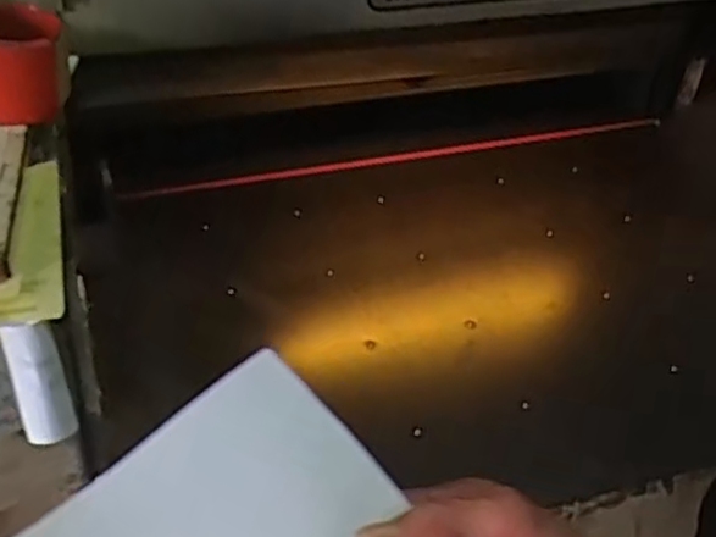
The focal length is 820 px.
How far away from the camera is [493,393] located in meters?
0.931

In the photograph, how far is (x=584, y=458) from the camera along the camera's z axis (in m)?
0.970

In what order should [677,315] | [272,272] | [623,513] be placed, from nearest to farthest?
1. [623,513]
2. [677,315]
3. [272,272]

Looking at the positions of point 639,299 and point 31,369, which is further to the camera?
point 639,299

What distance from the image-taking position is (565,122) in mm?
1307

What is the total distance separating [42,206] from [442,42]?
584mm

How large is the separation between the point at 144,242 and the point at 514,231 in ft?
1.474

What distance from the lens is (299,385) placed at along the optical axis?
15.31 inches

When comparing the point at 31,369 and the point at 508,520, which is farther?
the point at 31,369

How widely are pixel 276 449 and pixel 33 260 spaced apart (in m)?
0.210

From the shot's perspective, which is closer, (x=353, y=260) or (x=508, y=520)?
(x=508, y=520)

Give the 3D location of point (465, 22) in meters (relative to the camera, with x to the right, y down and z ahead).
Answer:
(0.120, -0.275, 0.924)

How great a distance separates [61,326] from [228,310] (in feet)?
1.357

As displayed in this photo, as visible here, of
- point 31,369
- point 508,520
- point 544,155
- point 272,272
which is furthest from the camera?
point 544,155

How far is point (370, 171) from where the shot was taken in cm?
112.4

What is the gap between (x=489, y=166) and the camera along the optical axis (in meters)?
1.245

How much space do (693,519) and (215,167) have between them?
741 millimetres

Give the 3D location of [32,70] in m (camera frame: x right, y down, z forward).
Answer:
(-0.222, -0.135, 0.546)

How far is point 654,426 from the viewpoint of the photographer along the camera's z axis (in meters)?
0.935

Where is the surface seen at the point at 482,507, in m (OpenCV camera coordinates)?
(0.050, 0.096, 0.336)

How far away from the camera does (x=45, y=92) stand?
56.6cm

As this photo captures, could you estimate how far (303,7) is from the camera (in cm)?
81.5

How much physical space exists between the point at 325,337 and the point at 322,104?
31.4 centimetres
